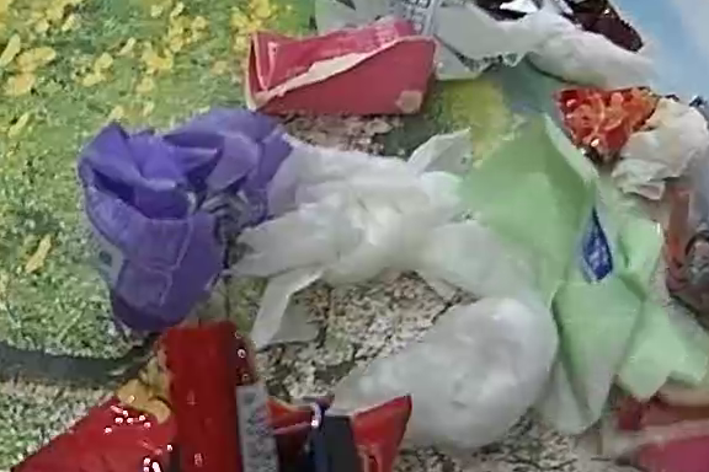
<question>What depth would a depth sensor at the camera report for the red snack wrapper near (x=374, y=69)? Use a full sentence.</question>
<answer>The red snack wrapper near (x=374, y=69) is at a depth of 28.4 cm.</answer>
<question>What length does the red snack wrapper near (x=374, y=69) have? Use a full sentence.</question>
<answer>Lengthwise, the red snack wrapper near (x=374, y=69) comes in at around 7.4 cm.</answer>
